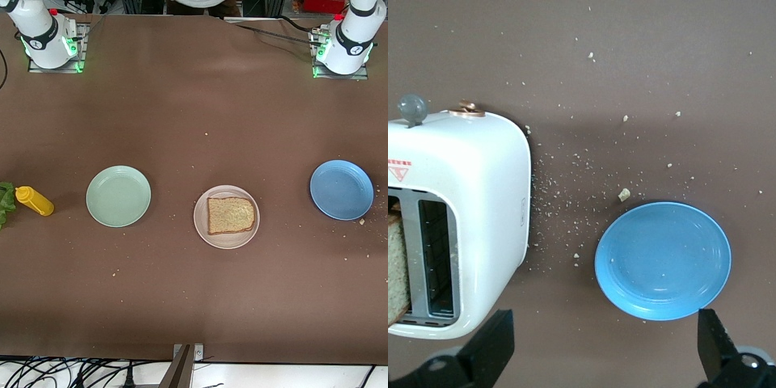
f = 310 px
How far sideways must you move the gripper to be aligned with the white toaster @ x=462, y=202? 13.6 centimeters left
The white toaster @ x=462, y=202: how far in front of the fingers, along the direction the hand points? 11.8 centimeters
Give the up/down error between the gripper's forward axis and the white toaster @ x=462, y=202, measured in the wrist camera view. 4.8 centimeters up
